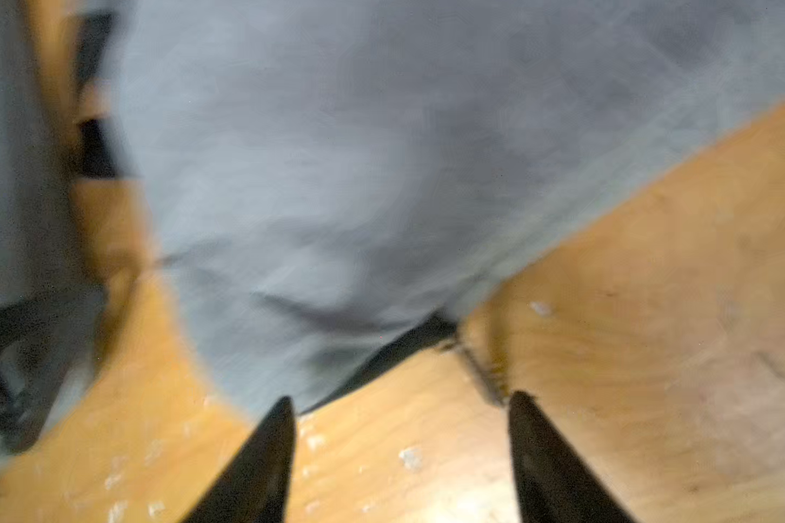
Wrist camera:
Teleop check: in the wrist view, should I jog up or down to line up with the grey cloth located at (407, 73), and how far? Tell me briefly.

Jog 72 millimetres up.

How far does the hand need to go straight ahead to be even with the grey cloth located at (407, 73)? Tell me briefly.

56 millimetres more.

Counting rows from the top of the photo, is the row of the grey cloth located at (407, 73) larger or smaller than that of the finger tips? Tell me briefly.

The row number is smaller for the grey cloth located at (407, 73).

